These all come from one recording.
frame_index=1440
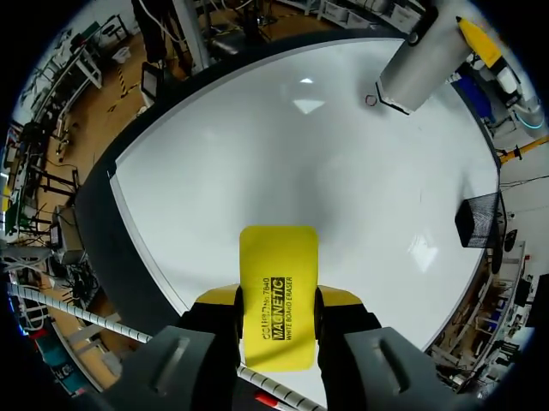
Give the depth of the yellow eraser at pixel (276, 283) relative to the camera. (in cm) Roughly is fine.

9 cm.

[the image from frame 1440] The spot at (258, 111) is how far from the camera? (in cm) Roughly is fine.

20 cm.

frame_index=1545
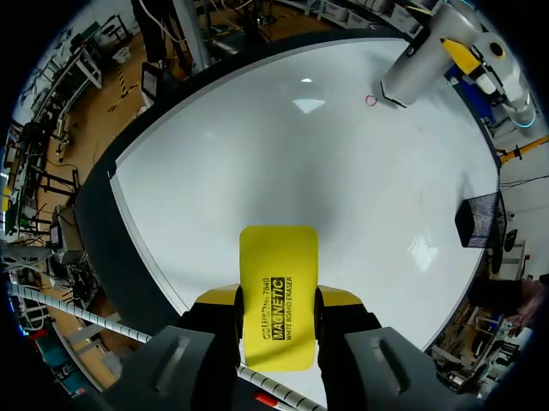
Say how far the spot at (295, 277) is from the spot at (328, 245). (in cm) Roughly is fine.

10 cm.

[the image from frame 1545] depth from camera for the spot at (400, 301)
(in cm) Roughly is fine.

18 cm.

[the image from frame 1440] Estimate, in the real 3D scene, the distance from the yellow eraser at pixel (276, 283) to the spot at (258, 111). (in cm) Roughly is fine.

20 cm.

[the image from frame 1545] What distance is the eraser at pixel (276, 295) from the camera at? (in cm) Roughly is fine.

9 cm.

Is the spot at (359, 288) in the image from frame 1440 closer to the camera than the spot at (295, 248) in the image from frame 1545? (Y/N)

N.

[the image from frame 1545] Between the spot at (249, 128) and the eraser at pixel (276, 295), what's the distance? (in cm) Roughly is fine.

18 cm.

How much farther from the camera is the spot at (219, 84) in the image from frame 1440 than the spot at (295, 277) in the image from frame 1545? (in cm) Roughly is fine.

11 cm.

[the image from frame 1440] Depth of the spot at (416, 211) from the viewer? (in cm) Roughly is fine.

20 cm.

